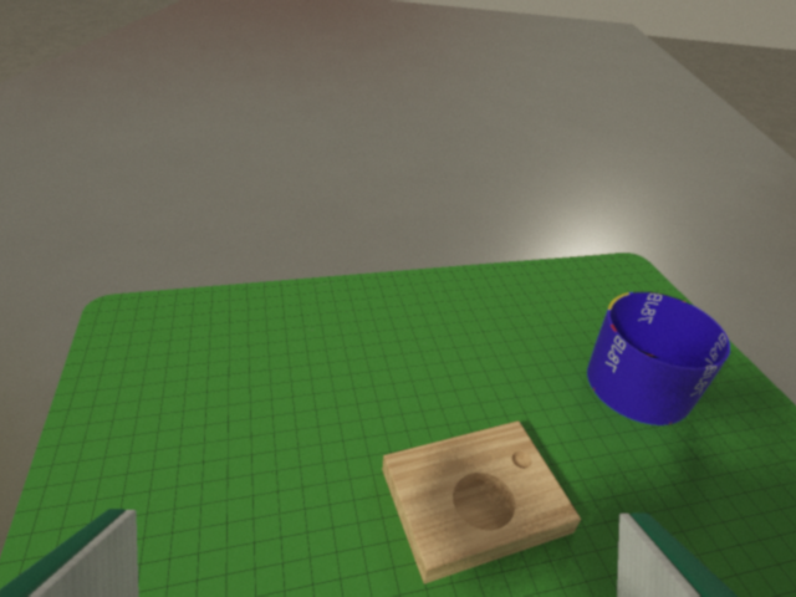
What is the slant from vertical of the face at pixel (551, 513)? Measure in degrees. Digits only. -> 90
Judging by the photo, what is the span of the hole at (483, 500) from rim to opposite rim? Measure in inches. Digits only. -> 1.0
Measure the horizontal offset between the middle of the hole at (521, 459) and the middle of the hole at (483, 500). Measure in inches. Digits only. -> 1.1
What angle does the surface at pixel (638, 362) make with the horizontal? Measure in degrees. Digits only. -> 90
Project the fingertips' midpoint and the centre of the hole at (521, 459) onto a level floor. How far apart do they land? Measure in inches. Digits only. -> 4.3
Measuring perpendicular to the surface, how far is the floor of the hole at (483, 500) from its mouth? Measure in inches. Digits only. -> 0.3
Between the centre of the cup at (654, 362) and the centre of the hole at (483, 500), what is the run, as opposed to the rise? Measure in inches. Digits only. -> 4.8
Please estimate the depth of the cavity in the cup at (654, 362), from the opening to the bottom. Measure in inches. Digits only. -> 1.5
